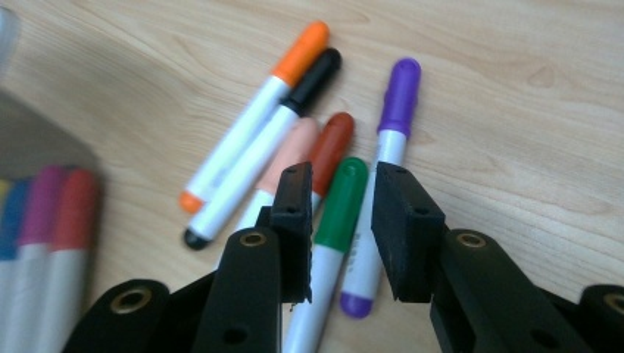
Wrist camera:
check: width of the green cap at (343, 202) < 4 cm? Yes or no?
Yes
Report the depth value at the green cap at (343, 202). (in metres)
0.153 m or so.
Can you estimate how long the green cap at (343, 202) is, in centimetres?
I make the green cap at (343, 202) about 4.4 cm.
